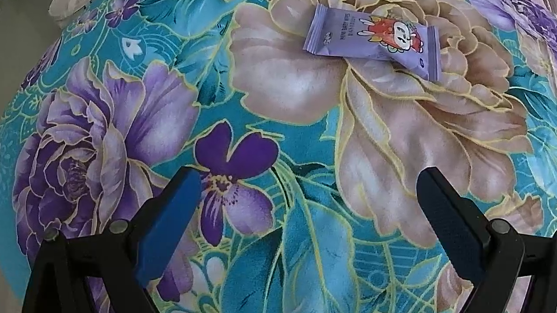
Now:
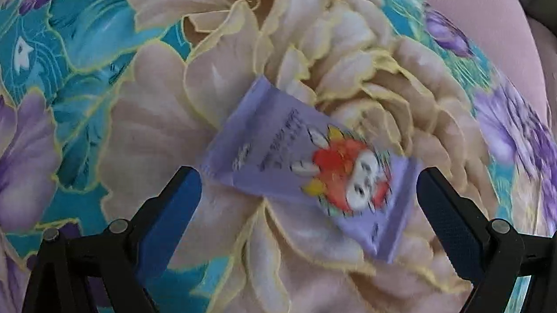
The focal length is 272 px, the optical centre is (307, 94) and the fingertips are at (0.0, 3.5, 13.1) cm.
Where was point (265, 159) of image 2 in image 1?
[341, 34]
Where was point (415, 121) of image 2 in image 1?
[425, 10]
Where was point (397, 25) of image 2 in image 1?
out of view
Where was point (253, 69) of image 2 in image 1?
[311, 2]
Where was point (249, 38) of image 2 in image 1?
out of view
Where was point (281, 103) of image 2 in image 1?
[337, 13]
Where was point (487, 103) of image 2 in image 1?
out of view
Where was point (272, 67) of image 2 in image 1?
out of view
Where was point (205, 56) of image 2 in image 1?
[279, 3]
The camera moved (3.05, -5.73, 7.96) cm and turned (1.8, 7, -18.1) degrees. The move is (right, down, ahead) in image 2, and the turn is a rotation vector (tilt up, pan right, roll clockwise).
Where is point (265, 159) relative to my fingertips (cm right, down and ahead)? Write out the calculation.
In image 1: (341, 34)
Lens distortion: small
With the camera's turn undone = (341, 34) rotated by (-1.8, -7, 18.1) degrees = (323, 52)
Shift in y = 52 - 159 = -107 px
Pixels from centre = 52 - 94 = -42 px
Depth = (focal length · move down - pixels from centre · move ahead) / shift = (272 · (-5.73) - (-42) · 7.96) / (-107) = (-1558.56 - (-334.32)) / (-107) = -1224.24 / (-107) = 11.4 cm
Right of the camera = (x - centre x) · depth / focal length = (265 - 307) · 11.4 / 272 = -1.8 cm
Down from the camera = (y - centre y) · depth / focal length = (159 - 94) · 11.4 / 272 = 2.7 cm
Offset = (right, down, depth) - fingertips = (-1.8, 2.7, 11.4) - (0.0, 3.5, 13.1) = (-1.8, -0.8, -1.7) cm
Would the fingertips close on that exact spot? maybe
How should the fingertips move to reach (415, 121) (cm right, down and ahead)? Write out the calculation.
In image 1: (425, 10)
Lens distortion: too large to triangulate
Estimated depth ≈ 17.5 cm
Right of the camera ≈ 7.4 cm
Down from the camera ≈ 1.9 cm
Offset = (right, down, depth) - fingertips = (7.4, 1.9, 17.5) - (0.0, 3.5, 13.1) = (7.4, -1.6, 4.4) cm
Would the fingertips close on that exact spot? no
